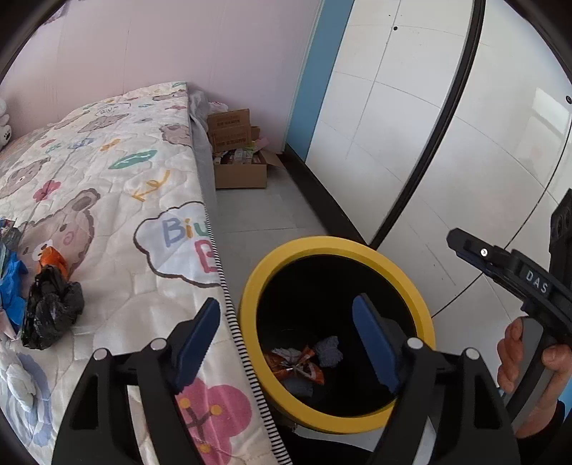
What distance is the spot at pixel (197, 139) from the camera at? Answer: 50.3 cm
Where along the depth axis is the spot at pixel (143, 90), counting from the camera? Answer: 89.1 cm
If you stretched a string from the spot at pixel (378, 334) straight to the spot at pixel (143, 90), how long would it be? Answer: 156.7 cm
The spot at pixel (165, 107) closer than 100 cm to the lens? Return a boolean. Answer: true
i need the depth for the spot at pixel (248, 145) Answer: 130.6 cm
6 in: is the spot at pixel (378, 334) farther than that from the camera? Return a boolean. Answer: false
